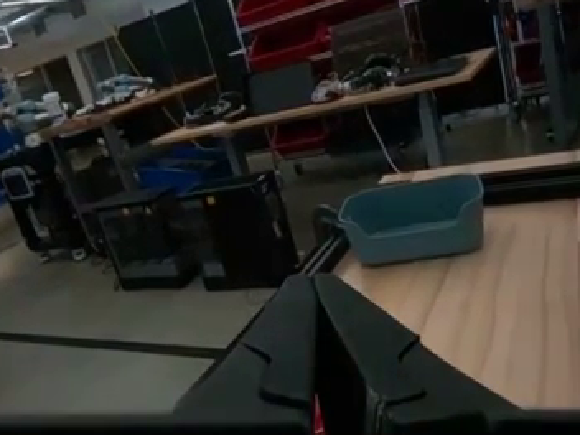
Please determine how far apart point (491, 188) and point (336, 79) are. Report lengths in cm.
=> 222 centimeters.
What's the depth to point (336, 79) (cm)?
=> 279 centimeters.
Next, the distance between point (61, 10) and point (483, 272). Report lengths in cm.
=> 531 centimeters.
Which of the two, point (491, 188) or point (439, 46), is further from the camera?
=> Point (439, 46).
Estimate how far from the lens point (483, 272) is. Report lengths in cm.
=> 53 centimeters.
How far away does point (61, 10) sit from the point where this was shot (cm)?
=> 485 centimeters.
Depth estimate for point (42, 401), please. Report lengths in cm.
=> 221 centimeters.
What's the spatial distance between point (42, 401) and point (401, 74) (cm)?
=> 218 centimeters.
